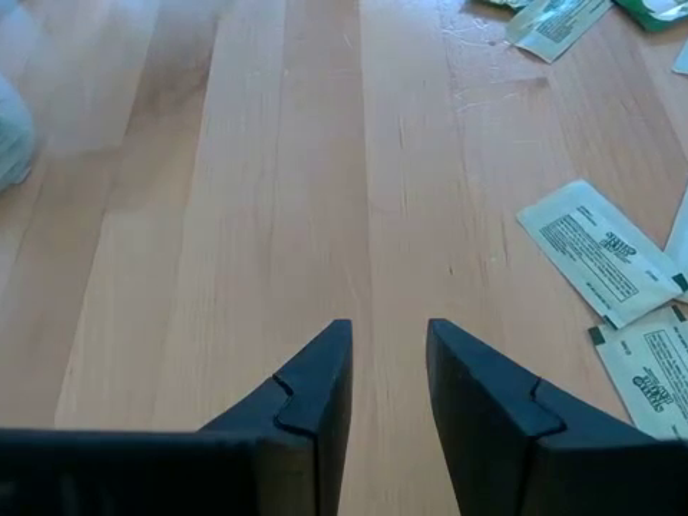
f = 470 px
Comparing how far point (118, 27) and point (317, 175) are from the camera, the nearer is point (317, 175).
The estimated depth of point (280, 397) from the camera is 2.7 inches.
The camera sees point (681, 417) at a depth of 6.3 inches.
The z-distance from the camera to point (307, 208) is 8.8 inches.
